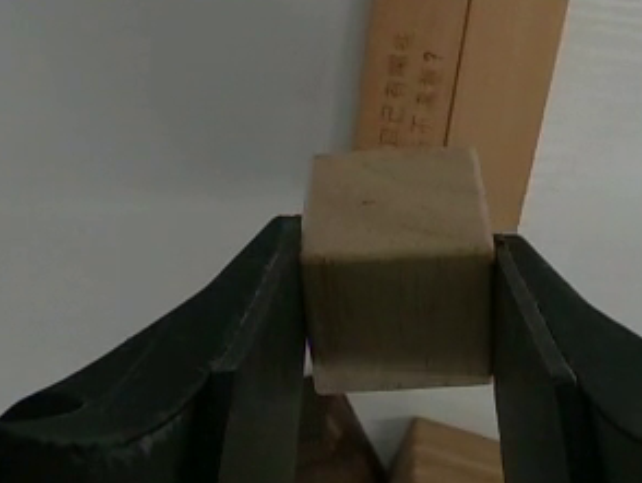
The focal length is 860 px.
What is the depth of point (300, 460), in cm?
27.9
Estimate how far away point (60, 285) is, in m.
0.273
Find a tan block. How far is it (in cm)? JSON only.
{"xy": [398, 237], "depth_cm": 13.2}
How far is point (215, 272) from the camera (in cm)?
26.8
